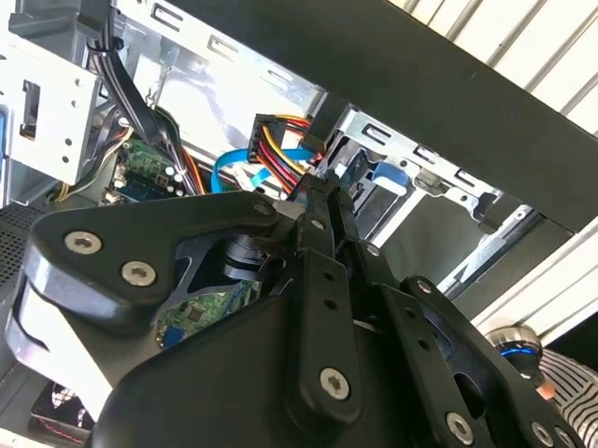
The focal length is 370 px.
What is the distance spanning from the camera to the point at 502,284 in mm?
186

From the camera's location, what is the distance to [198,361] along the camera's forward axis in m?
0.07

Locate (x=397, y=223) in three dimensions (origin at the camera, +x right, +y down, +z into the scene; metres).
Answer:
(0.052, 0.001, 0.195)

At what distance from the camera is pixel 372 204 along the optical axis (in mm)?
191

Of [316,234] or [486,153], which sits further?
[486,153]

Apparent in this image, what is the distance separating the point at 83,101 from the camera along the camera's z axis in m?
0.16

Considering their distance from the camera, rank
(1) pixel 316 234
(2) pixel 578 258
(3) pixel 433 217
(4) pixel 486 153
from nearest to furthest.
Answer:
(1) pixel 316 234 → (4) pixel 486 153 → (3) pixel 433 217 → (2) pixel 578 258

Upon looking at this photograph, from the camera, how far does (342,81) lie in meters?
0.14

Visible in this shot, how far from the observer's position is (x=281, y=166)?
188 mm

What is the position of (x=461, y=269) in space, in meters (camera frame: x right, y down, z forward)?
(0.085, 0.025, 0.191)

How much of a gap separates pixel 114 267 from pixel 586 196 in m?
0.18

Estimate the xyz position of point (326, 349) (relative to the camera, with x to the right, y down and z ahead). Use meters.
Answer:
(0.006, 0.025, 0.072)

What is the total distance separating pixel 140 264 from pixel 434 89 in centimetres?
11.9

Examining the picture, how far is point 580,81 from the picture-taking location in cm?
29.5

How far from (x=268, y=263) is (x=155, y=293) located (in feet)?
0.16

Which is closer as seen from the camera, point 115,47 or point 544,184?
point 544,184

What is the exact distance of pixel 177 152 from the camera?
0.27 meters

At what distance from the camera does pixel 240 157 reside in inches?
8.53

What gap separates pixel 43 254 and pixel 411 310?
85 millimetres

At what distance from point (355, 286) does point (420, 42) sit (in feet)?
0.29

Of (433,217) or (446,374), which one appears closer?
(446,374)

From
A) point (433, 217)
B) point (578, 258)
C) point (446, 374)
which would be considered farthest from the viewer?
point (578, 258)

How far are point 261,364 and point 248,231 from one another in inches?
1.84
